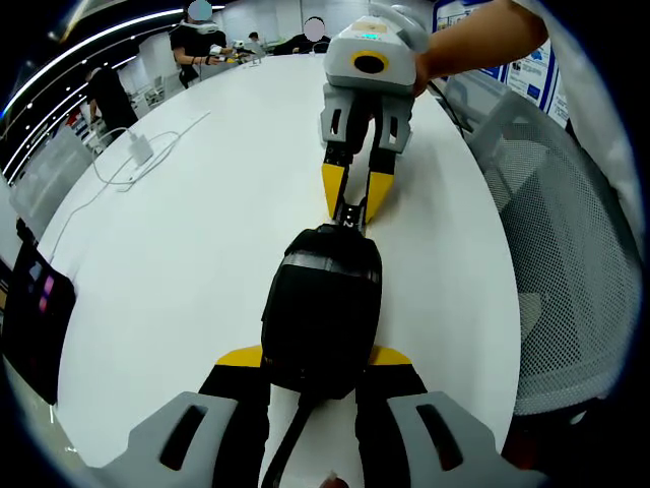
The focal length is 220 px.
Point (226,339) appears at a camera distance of 0.15 meters.
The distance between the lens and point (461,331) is 0.14 meters.
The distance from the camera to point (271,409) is 0.12 meters.
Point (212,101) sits 0.50 meters from the camera.
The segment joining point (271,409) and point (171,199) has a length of 0.27 meters.
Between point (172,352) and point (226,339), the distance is 0.06 meters.
